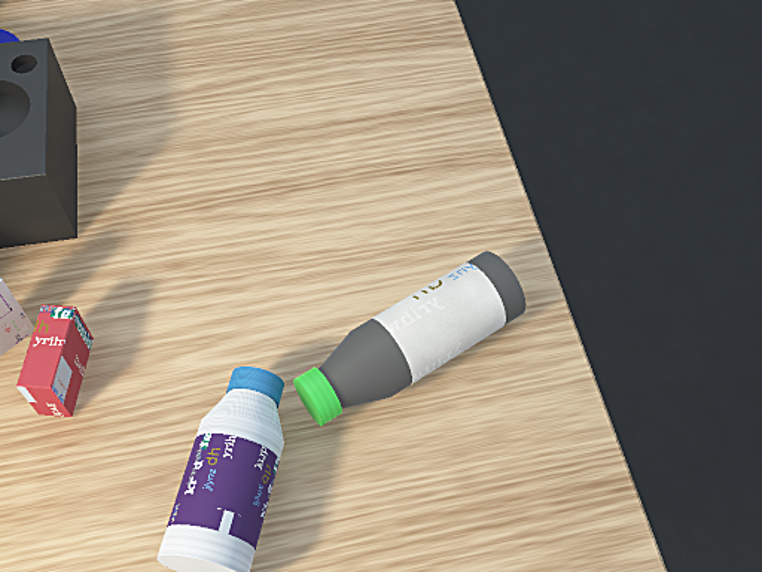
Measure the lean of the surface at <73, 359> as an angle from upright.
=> 0 degrees
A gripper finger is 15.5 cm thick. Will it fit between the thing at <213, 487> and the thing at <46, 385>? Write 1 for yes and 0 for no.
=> 0
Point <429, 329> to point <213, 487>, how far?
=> 14.4 cm
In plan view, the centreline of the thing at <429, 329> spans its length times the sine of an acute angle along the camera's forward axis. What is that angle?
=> 35 degrees
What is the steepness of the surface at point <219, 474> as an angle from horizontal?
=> 1 degree
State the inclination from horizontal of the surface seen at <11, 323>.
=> 90 degrees
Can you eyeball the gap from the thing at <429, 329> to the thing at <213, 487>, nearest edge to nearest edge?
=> 0.5 cm
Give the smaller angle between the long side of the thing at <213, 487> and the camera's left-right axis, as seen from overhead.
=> 79 degrees
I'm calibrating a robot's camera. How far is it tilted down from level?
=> 59 degrees
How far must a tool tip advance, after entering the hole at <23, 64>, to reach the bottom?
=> 0.8 cm
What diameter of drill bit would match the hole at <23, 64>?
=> 1.6 cm
